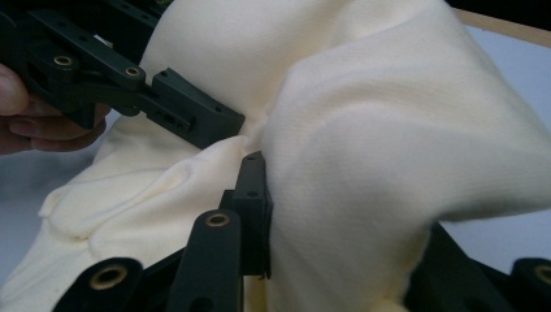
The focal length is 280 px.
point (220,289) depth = 50mm.
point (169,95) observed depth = 100mm.
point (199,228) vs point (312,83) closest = Point (199,228).
